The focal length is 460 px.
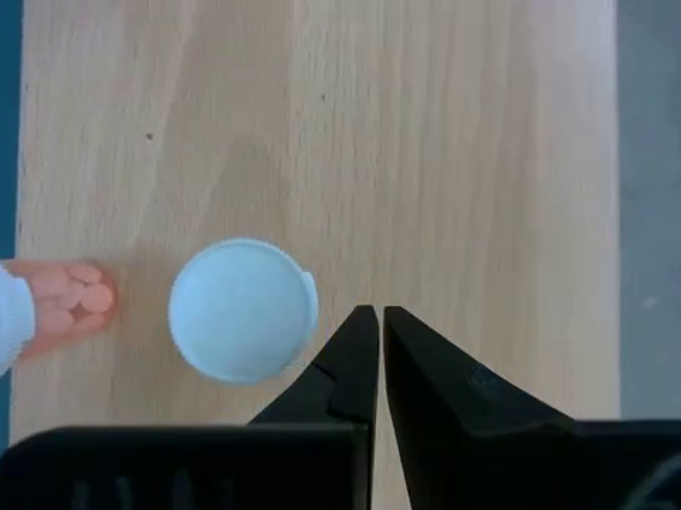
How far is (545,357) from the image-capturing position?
6.00 inches

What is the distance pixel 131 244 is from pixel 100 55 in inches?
2.31

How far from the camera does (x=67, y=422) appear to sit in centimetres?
13.4

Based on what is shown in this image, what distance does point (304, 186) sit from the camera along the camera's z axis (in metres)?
0.14

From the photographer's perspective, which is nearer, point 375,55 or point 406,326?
point 406,326

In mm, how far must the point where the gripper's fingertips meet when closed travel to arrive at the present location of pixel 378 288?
38

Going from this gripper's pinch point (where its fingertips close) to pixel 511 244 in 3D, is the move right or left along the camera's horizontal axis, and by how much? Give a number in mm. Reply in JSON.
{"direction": "right", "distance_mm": 45}

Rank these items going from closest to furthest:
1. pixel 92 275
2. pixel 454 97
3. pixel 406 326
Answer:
pixel 406 326 → pixel 92 275 → pixel 454 97

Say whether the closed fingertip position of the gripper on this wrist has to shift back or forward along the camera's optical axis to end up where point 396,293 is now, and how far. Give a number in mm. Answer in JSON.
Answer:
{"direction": "forward", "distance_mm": 38}

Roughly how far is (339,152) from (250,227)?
1.45 inches

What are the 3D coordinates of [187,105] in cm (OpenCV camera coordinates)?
(-4.7, -4.6, 14.2)

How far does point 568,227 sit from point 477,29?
74mm

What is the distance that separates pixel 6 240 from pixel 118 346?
4.6 centimetres

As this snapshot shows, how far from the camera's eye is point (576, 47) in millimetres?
158

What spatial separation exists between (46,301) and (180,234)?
0.128ft

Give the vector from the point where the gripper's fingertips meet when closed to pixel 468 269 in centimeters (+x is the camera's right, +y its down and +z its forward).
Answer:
(3.0, -1.3, 4.1)

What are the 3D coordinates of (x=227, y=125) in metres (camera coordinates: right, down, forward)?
(-0.035, -0.040, 0.143)

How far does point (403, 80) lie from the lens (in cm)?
15.1

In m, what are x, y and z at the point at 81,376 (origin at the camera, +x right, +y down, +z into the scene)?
(-0.076, 0.035, 0.135)

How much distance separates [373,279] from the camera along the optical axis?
14.7 centimetres

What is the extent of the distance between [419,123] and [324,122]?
3.1 centimetres

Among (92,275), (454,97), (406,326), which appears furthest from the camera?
(454,97)

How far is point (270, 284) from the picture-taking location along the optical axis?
0.266ft

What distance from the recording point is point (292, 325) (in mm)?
82

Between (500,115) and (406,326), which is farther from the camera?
(500,115)

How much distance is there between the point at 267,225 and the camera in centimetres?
14.3
